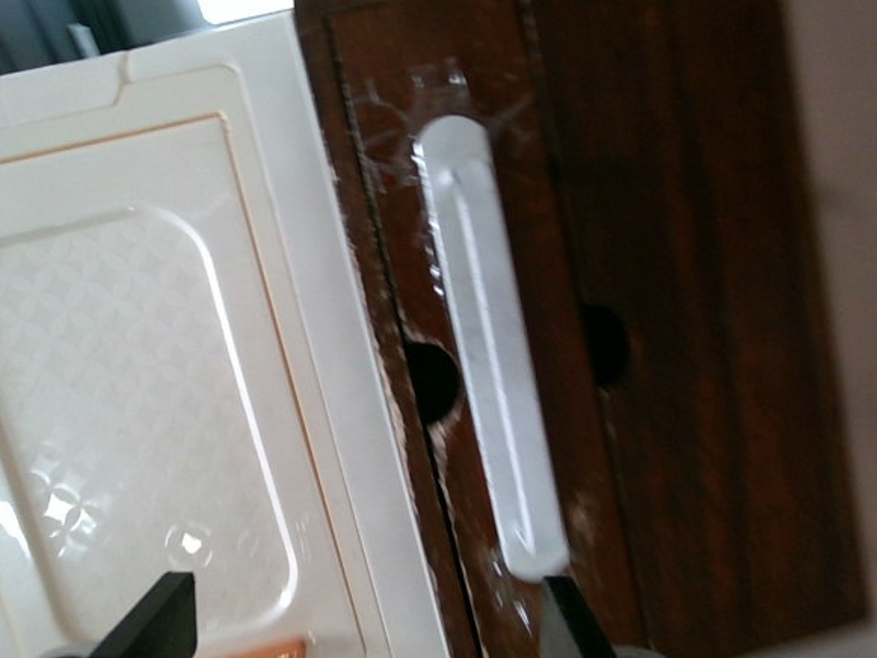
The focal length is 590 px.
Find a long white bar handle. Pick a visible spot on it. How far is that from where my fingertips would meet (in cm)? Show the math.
Where the fingertips would meet: pixel (364, 552), depth: about 16.3 cm
Long white bar handle: pixel (492, 364), depth: about 24.7 cm
Ahead = object depth - fingertip depth = 24.7 - 16.3 = 8.4 cm
Right of the fingertips: about 4.8 cm
Down from the fingertips: about -5.2 cm
Total distance = sqrt(ahead^2 + right^2 + down^2) = sqrt(8.4^2 + 4.8^2 + (-5.2)^2) = 11.0 cm
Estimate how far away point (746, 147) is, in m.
0.26
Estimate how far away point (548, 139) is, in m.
0.25
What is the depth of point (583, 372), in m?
0.27
